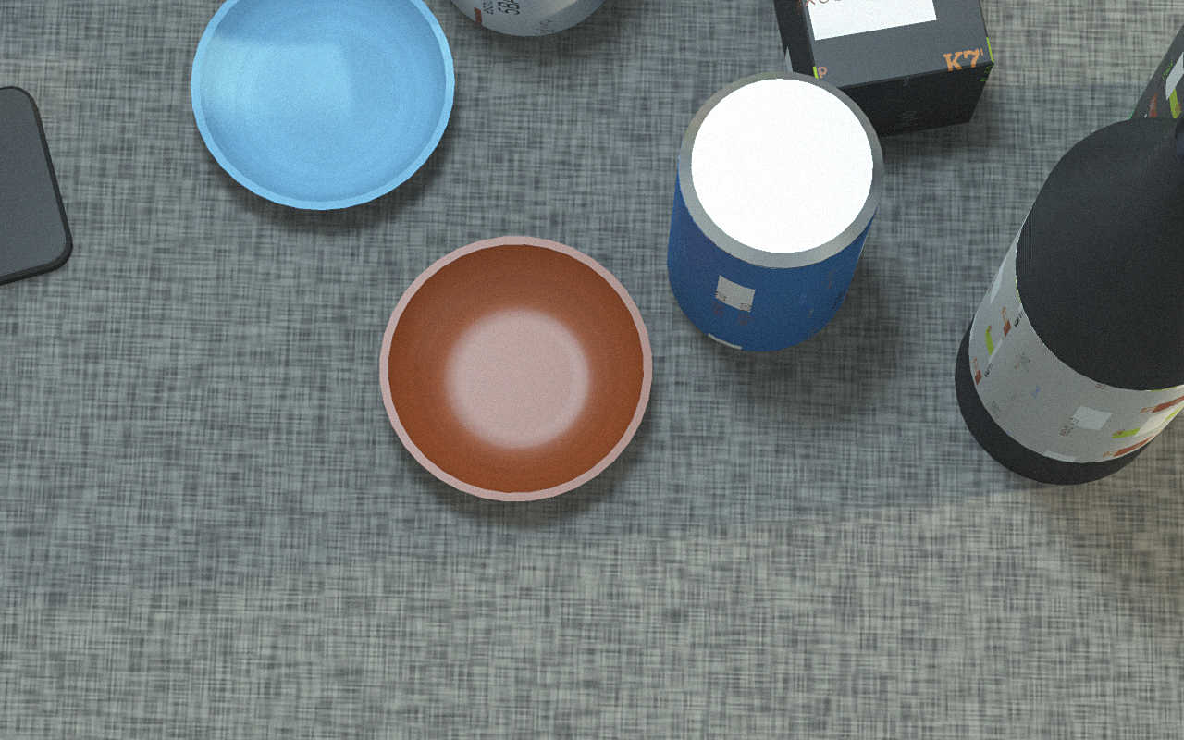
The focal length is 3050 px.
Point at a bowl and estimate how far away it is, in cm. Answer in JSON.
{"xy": [515, 368], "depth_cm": 107.9}
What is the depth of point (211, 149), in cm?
107.9
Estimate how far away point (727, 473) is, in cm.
107.5
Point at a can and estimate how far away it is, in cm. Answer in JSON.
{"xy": [771, 209], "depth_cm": 97.1}
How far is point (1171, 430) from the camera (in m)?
1.080
